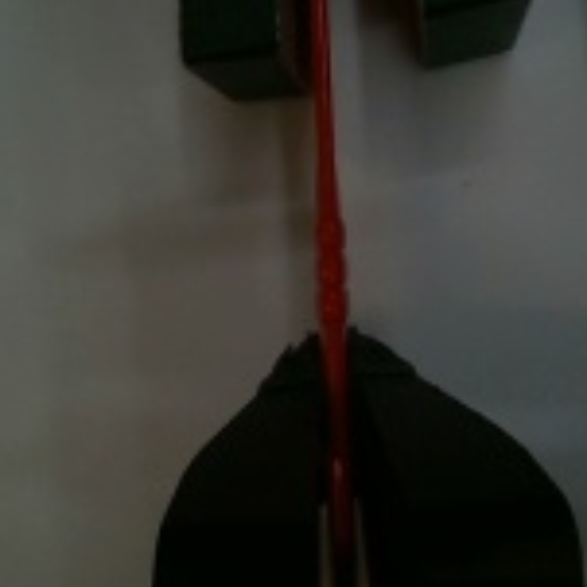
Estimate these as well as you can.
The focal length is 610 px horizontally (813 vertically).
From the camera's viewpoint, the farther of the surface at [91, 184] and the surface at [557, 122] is the surface at [91, 184].
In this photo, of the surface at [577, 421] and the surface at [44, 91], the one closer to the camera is the surface at [577, 421].
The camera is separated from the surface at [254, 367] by 151 mm.
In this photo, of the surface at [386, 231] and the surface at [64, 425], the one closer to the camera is the surface at [386, 231].
